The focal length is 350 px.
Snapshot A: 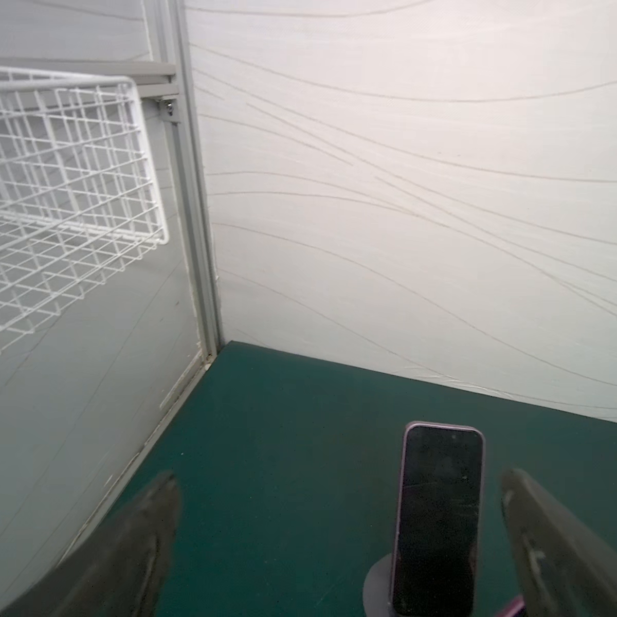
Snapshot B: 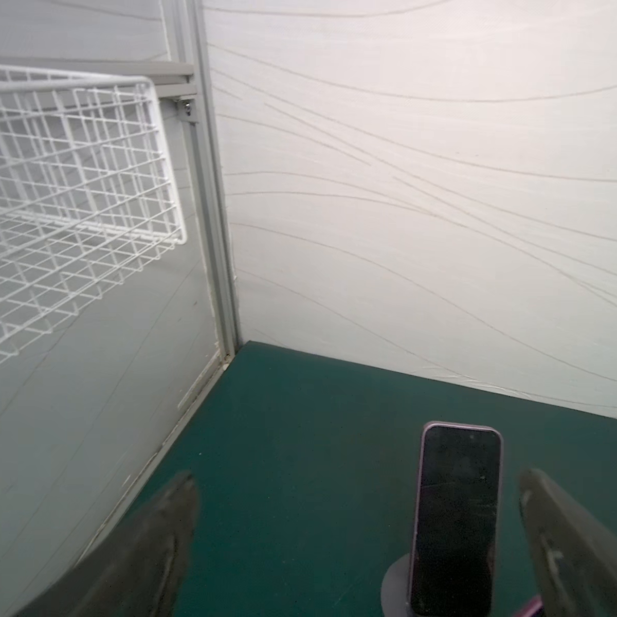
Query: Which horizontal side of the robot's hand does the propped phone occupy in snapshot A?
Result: Right.
